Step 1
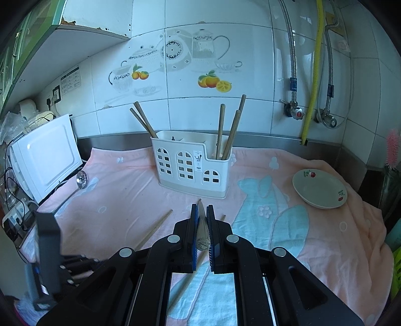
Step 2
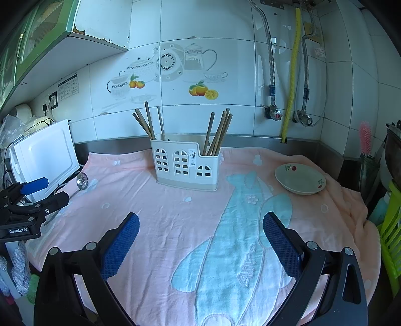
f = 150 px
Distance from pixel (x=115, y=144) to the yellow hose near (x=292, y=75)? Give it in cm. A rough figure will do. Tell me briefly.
They're about 71 cm apart.
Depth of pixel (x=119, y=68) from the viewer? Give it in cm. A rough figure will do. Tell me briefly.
Somewhere near 43 cm.
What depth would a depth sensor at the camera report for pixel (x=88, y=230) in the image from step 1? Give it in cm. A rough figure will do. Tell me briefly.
Its depth is about 28 cm.
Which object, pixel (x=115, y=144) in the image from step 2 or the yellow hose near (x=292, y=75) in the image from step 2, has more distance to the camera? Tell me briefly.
Pixel (x=115, y=144) in the image from step 2 is more distant.
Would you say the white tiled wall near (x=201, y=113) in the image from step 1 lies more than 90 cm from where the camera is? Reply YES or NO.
NO
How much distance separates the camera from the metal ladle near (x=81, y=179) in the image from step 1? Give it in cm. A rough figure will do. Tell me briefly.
It's roughly 42 cm from the lens.
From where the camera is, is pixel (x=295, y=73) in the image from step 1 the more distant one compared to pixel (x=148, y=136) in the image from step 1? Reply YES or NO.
NO
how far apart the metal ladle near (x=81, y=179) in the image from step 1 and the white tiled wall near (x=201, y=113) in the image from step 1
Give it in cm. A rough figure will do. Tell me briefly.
It's about 46 cm.
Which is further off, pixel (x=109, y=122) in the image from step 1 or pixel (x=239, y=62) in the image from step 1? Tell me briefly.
It's pixel (x=109, y=122) in the image from step 1.
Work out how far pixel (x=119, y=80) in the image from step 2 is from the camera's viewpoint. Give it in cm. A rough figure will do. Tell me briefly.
46 cm from the camera.
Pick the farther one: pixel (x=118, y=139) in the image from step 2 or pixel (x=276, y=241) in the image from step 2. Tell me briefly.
My answer is pixel (x=118, y=139) in the image from step 2.
